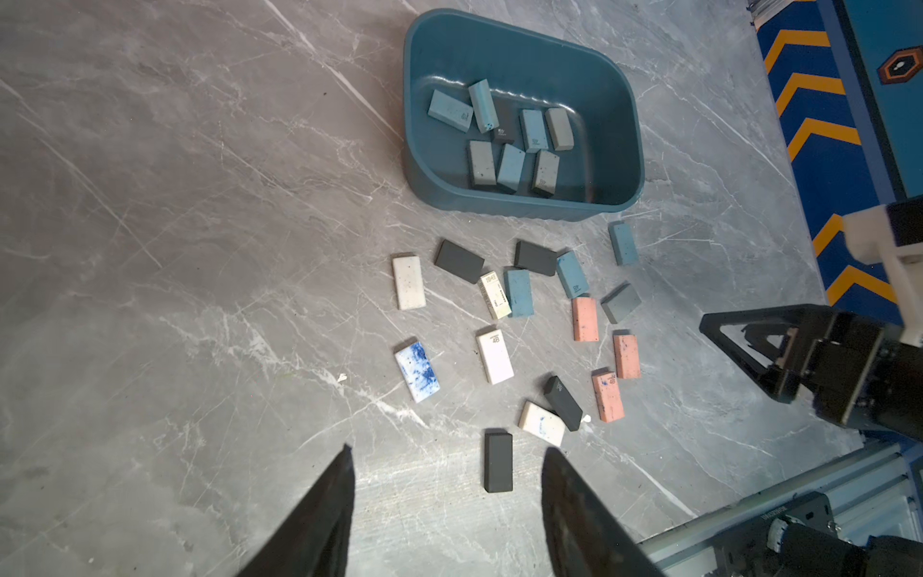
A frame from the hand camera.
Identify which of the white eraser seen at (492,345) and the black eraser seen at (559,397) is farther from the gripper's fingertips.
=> The black eraser
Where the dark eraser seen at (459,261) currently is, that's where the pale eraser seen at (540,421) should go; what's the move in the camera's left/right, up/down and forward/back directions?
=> Left by 77 mm, up by 144 mm, forward by 2 mm
